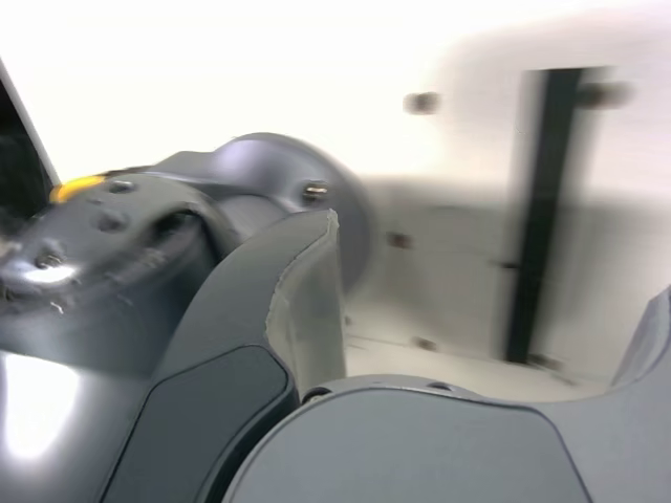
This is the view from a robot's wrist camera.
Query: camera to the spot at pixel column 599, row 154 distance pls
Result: 6 inches
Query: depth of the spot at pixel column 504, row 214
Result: 7 inches
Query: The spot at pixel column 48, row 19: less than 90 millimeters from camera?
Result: no
